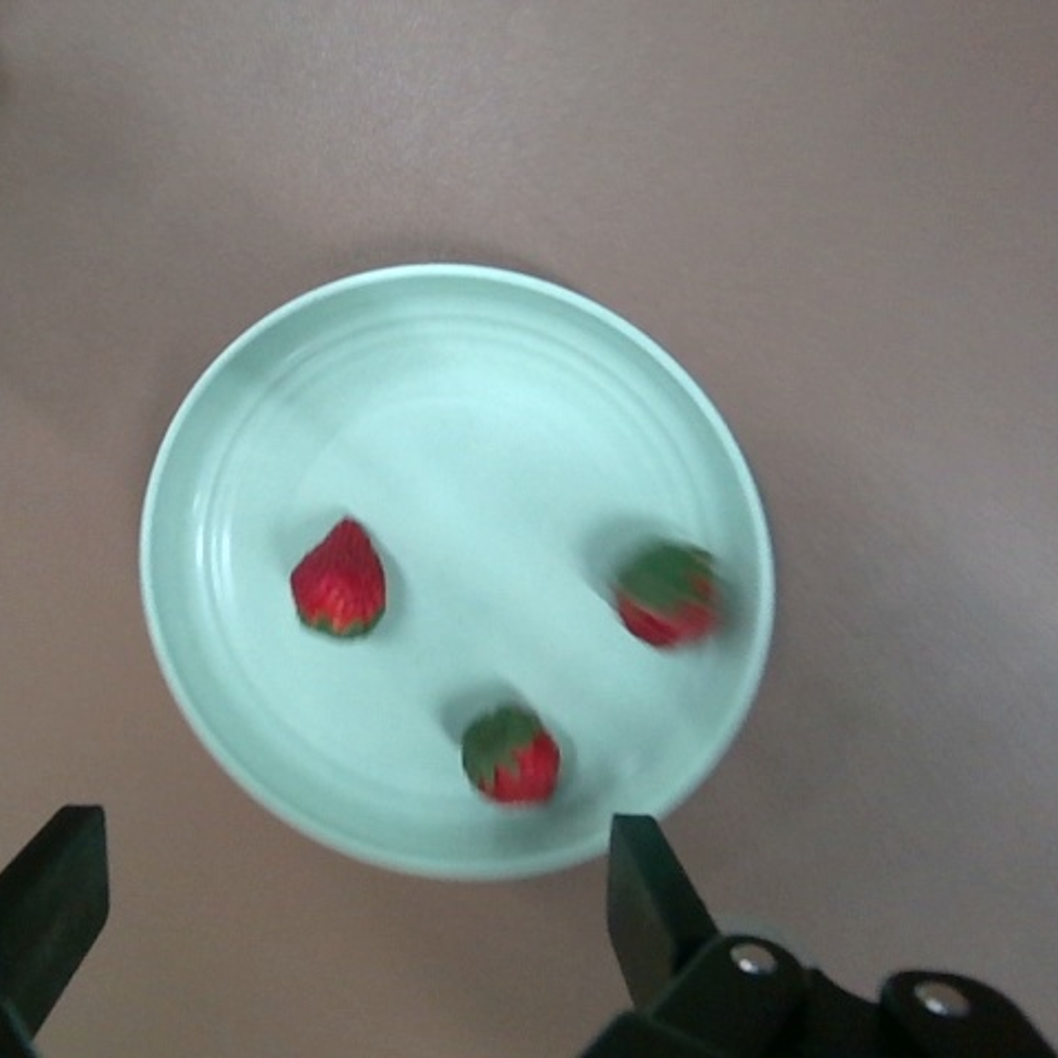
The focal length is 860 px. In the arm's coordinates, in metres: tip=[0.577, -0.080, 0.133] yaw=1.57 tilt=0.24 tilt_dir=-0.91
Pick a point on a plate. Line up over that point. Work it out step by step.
Plate: at (486, 417)
Spot straight below the gripper: (455, 631)
Offset right in the picture ~ 0.010 m
Offset up in the picture ~ 0.073 m
Picture right, in the arm's axes = (cos(yaw), sin(yaw)) = (cos(1.57), sin(1.57)) = (0.001, 1.000)
Picture up, in the arm's axes = (-sin(yaw), cos(yaw)) = (-1.000, 0.001)
Move = offset right * picture right + offset up * picture up = 0.010 * (0.001, 1.000) + 0.073 * (-1.000, 0.001) = (-0.073, 0.010) m
New position = tip + move = (0.577, -0.080) + (-0.073, 0.010) = (0.504, -0.070) m
Length of the move = sqrt((-0.073)**2 + 0.010**2) = 0.074 m
Lined up before moving (within 0.02 m)? 0.074 >= 0.02, so no
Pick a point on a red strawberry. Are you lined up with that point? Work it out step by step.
Red strawberry: at (340, 578)
Spot straight below the gripper: (455, 631)
Offset right in the picture ~ -0.034 m
Offset up in the picture ~ 0.024 m
Picture right, in the arm's axes = (cos(yaw), sin(yaw)) = (cos(1.57), sin(1.57)) = (0.001, 1.000)
Picture up, in the arm's axes = (-sin(yaw), cos(yaw)) = (-1.000, 0.001)
Move = offset right * picture right + offset up * picture up = -0.034 * (0.001, 1.000) + 0.024 * (-1.000, 0.001) = (-0.024, -0.034) m
New position = tip + move = (0.577, -0.080) + (-0.024, -0.034) = (0.553, -0.114) m
Length of the move = sqrt((-0.024)**2 + (-0.034)**2) = 0.042 m
Lined up (within 0.02 m)? 0.042 >= 0.02, so no
